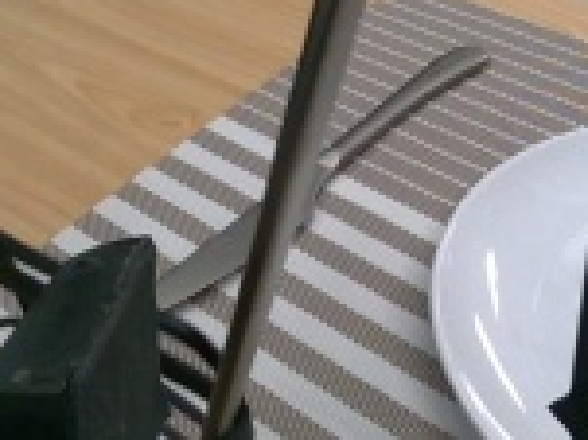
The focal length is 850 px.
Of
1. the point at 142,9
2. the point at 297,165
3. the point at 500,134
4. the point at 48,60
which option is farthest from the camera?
the point at 142,9

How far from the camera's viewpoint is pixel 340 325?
30.3 centimetres

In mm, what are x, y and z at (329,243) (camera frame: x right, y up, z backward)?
(14, -9, -332)

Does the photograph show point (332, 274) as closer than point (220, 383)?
No

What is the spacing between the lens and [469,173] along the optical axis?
358mm

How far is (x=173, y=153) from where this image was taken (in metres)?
0.38

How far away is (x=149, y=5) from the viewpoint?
0.47 m

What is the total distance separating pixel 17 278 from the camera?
16.8 centimetres

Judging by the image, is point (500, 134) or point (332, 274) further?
point (500, 134)

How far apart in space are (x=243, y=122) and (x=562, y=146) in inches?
5.58

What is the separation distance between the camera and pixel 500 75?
0.41m

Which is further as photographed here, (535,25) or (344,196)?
(535,25)

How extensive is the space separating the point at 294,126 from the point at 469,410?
0.18 metres

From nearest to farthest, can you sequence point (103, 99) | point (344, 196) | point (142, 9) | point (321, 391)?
1. point (321, 391)
2. point (344, 196)
3. point (103, 99)
4. point (142, 9)

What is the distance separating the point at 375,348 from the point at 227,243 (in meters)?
0.07

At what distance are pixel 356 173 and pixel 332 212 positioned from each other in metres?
0.03

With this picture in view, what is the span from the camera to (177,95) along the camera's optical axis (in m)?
0.41

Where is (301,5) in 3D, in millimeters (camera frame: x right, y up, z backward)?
(4, 116, -466)

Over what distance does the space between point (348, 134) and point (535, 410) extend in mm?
153

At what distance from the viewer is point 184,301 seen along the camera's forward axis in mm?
314

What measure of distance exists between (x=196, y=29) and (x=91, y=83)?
0.07 meters

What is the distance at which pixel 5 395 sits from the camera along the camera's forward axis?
0.225 ft

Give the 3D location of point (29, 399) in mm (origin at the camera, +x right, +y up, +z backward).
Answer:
(-22, -15, -68)
